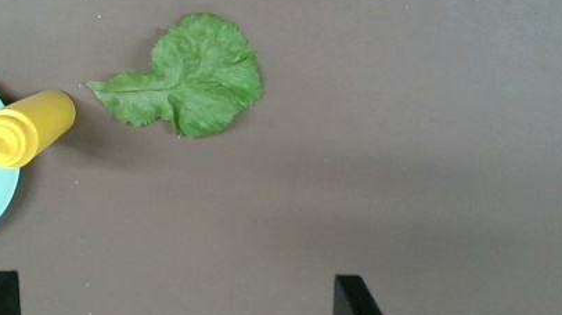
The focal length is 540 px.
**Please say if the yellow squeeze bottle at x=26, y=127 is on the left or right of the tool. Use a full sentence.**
Relative to my fingers, the yellow squeeze bottle at x=26, y=127 is on my left.

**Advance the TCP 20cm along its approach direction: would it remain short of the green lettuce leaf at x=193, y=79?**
yes

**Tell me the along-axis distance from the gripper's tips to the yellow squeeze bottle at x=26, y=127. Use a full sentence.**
In the gripper's forward direction, the gap from the tips to the yellow squeeze bottle at x=26, y=127 measures 268mm.

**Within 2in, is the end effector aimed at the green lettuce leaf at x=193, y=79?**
yes

